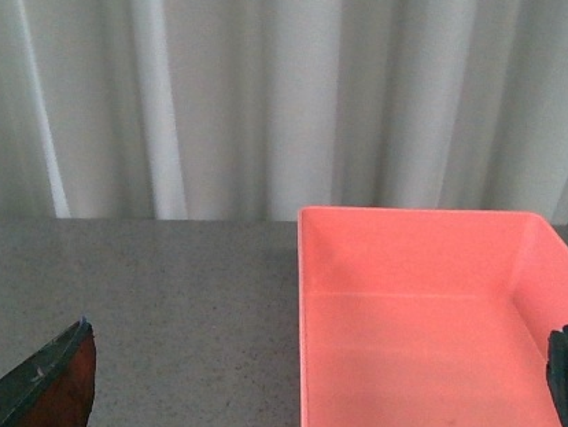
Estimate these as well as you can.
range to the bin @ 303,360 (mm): 368
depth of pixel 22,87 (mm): 671
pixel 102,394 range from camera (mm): 466
